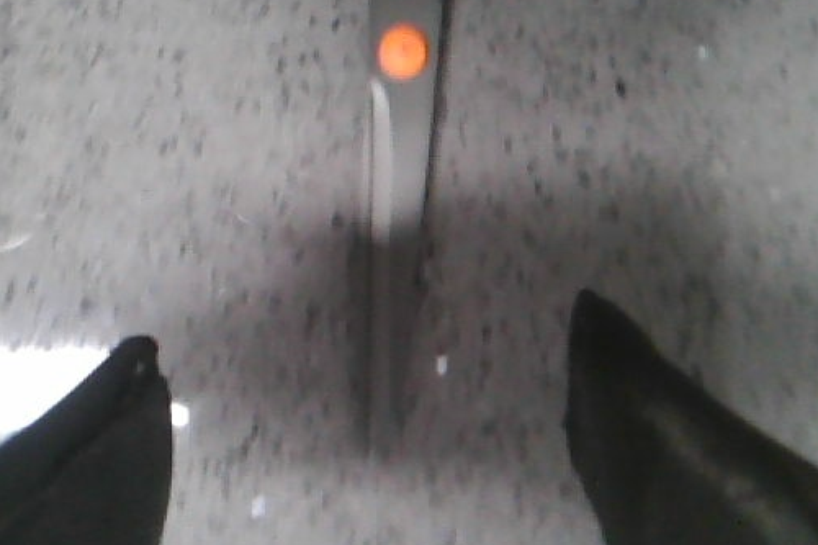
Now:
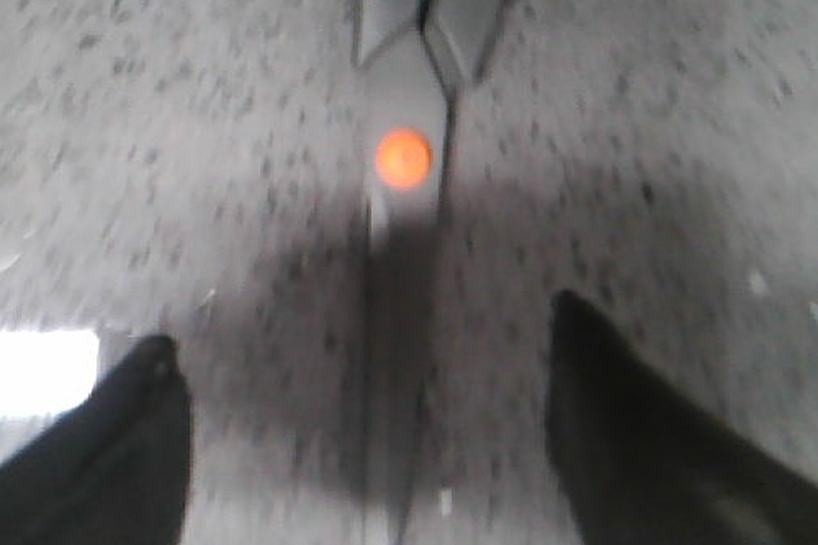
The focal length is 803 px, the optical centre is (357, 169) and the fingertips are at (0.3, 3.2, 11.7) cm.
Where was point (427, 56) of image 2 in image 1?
out of view
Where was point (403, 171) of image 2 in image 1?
[403, 63]
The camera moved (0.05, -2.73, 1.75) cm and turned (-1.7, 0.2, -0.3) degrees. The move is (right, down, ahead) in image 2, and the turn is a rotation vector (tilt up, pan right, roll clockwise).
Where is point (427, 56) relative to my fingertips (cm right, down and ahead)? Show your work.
Match in image 1: out of view, so can't triangulate
Estimated depth ≈ 14.9 cm
Right of the camera = (x - centre x) × depth / focal length = (427 - 357) × 14.9 / 803 = 1.3 cm
Down from the camera = (y - centre y) × depth / focal length = (56 - 169) × 14.9 / 803 = -2.1 cm
From the fingertips = (right, down, depth) - fingertips = (1.3, -2.1, 14.9) - (0.3, 3.2, 11.7) = (1.0, -5.3, 3.2) cm
Between the fingers? no
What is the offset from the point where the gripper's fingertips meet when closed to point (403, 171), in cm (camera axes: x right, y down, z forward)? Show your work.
Match in image 1: (403, 63)
Lens distortion: small
Corrected for the turn = (403, 63) rotated by (1.7, -0.2, 0.3) degrees = (401, 39)
Parallax in y = 39 - 171 = -132 px
Pixels from centre = 39 - 169 = -130 px
Depth = (focal length × move down - pixels from centre × move ahead) / parallax = (803 × (-2.73) - (-130) × 1.75) / (-132) = (-2192.19 - (-227.5)) / (-132) = -1964.69 / (-132) = 14.9 cm
Right of the camera = (x - centre x) × depth / focal length = (403 - 357) × 14.9 / 803 = 0.9 cm
Down from the camera = (y - centre y) × depth / focal length = (171 - 169) × 14.9 / 803 = 0.0 cm
From the fingertips = (right, down, depth) - fingertips = (0.9, 0.0, 14.9) - (0.3, 3.2, 11.7) = (0.6, -3.2, 3.2) cm
Between the fingers? no
